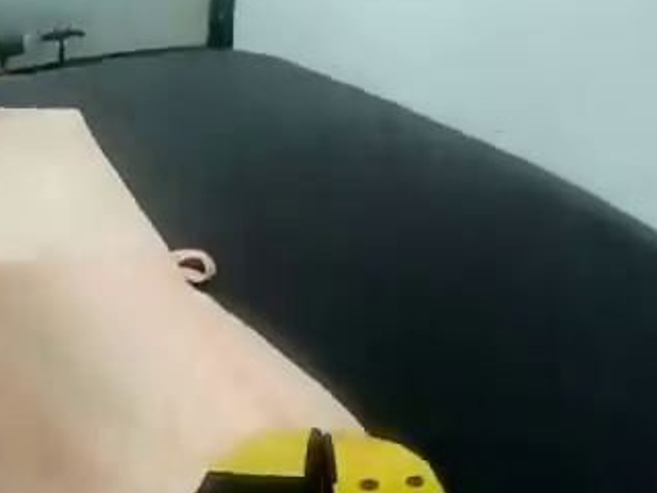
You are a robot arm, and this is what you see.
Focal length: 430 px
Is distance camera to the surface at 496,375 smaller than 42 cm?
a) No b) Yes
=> b
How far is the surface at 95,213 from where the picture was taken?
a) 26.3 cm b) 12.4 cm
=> a
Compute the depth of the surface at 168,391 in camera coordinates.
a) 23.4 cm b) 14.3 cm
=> b
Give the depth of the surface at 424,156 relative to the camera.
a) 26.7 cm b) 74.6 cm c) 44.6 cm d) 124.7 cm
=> c
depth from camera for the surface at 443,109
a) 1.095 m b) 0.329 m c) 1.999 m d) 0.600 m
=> d
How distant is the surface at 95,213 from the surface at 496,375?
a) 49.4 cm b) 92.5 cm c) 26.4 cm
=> c
